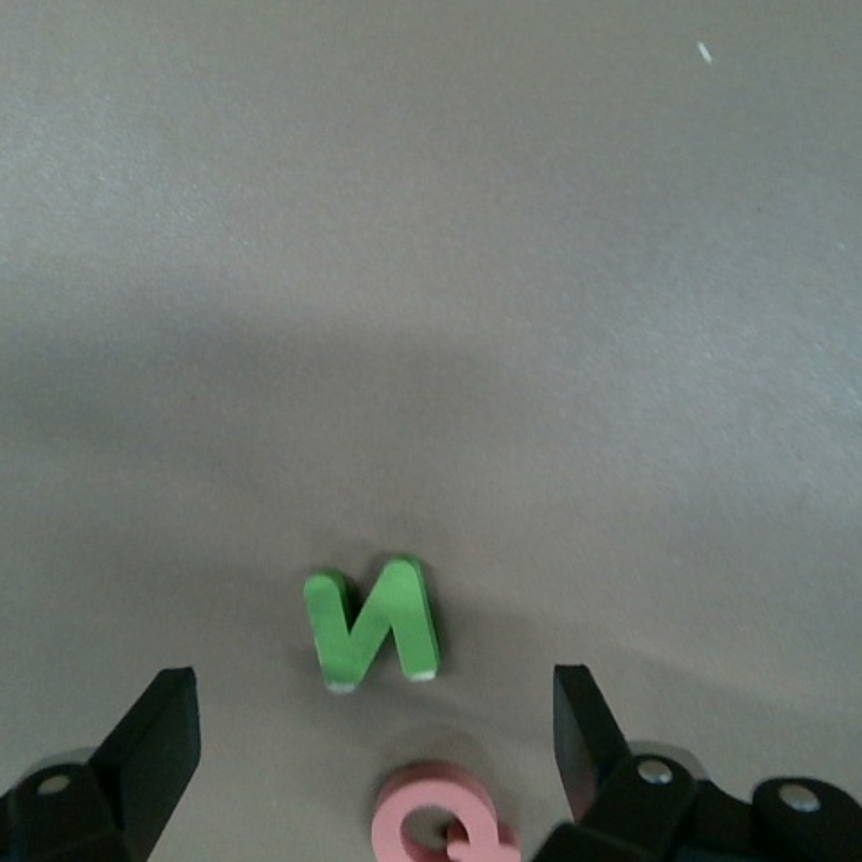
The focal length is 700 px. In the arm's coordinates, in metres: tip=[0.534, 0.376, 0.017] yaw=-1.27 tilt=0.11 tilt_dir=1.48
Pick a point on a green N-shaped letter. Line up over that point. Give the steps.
Green N-shaped letter: at (399, 600)
Going straight down, the gripper lands at: (387, 651)
Error right in the image ≈ 0.004 m
Error up in the image ≈ 0.017 m
Image right, in the arm's axes = (cos(yaw), sin(yaw)) = (cos(-1.27), sin(-1.27)) = (0.296, -0.955)
Image up, in the arm's axes = (-sin(yaw), cos(yaw)) = (0.955, 0.296)
Move = error right * image right + error up * image up = 0.004 * (0.296, -0.955) + 0.017 * (0.955, 0.296) = (0.017, 0.001) m
Target = tip + move = (0.534, 0.376) + (0.017, 0.001) = (0.551, 0.377) m
Distance to move = sqrt(0.017^2 + 0.001^2) = 0.017 m
Lined up already (within 0.02 m)? 0.017 < 0.02, so yes
